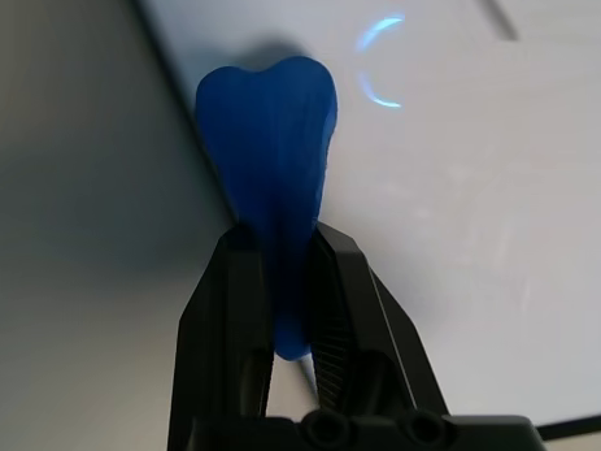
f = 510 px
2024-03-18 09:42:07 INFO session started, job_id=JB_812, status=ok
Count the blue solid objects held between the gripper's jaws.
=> One
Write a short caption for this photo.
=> Gripper holding a blue object
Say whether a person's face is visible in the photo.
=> No
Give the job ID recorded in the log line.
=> JB_812
How far apart, point to point, are the point at pixel (x=271, y=155) and the spot at pixel (x=226, y=25)? Roughly is fine. Reply in plain English.
=> Around 4cm, point to point.
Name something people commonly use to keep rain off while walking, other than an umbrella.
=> A raincoat
